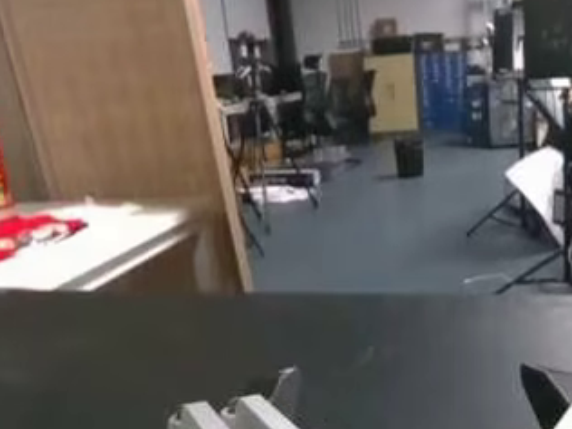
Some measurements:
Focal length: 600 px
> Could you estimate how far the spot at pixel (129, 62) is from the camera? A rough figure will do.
Around 1.7 meters.
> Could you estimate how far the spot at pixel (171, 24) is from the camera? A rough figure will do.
Around 1.6 meters.
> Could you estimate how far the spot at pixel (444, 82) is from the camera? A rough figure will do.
Around 7.5 meters.
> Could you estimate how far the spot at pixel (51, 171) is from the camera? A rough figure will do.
Around 1.8 meters.
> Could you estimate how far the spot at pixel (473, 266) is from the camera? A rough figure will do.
Around 3.0 meters.
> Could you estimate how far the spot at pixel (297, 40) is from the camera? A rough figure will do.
Around 7.9 meters.
